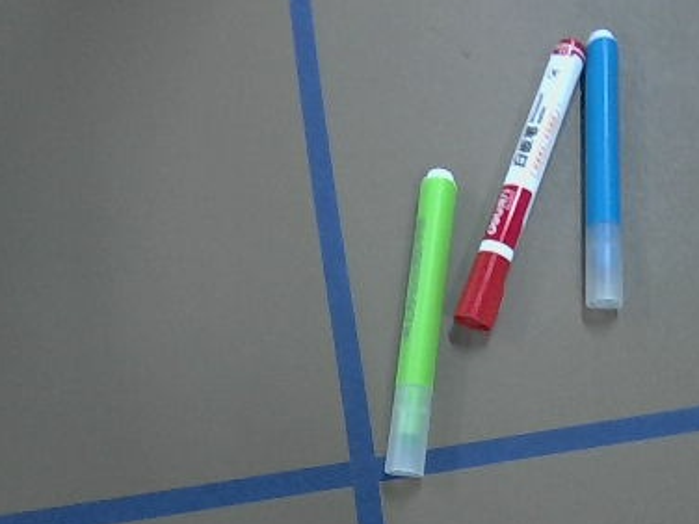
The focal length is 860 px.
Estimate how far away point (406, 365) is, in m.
0.347
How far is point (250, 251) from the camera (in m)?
0.371
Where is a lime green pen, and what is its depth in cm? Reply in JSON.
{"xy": [437, 192], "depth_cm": 36.8}
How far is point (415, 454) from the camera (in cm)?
33.8
